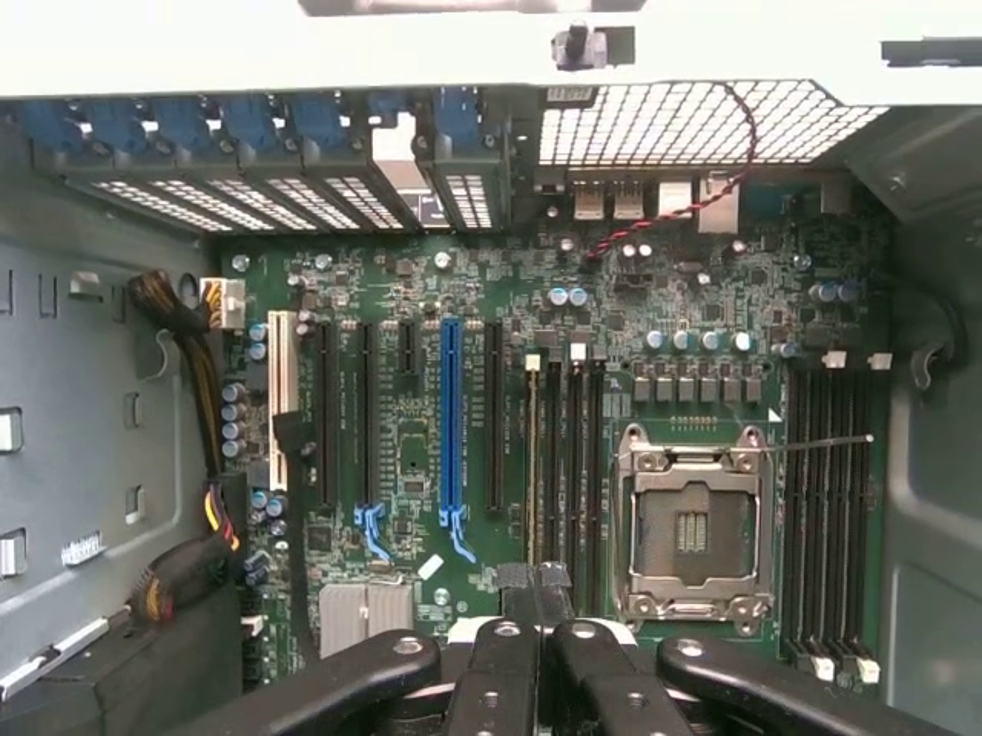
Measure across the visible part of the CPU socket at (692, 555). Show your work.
Physical size ≈ 8.5 cm
Edge pixels: (692, 445), (692, 620)
Size in pixels = 620 − 445 = 175 px
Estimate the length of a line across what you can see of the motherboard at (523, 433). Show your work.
Physical size ≈ 31.5 cm
Edge pixels: (224, 430), (878, 437)
Size in pixels = √((878 − 224)² + (437 − 430)²) = 654 px
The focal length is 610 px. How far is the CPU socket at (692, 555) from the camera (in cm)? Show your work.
Depth = focal length × physical size ÷ size in pixels = 610 × 8.5 ÷ 175 = 29.6 cm
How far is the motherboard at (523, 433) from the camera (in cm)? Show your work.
Depth = focal length × physical size ÷ size in pixels = 610 × 31.5 ÷ 654 = 29.4 cm
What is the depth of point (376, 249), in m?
0.295
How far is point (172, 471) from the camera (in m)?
0.273
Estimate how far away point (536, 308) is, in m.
0.292
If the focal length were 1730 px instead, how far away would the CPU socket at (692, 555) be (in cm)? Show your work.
Depth = focal length × physical size ÷ size in pixels = 1730 × 8.5 ÷ 175 = 84.0 cm
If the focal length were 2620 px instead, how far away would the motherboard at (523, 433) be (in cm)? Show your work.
Depth = focal length × physical size ÷ size in pixels = 2620 × 31.5 ÷ 654 = 126.2 cm
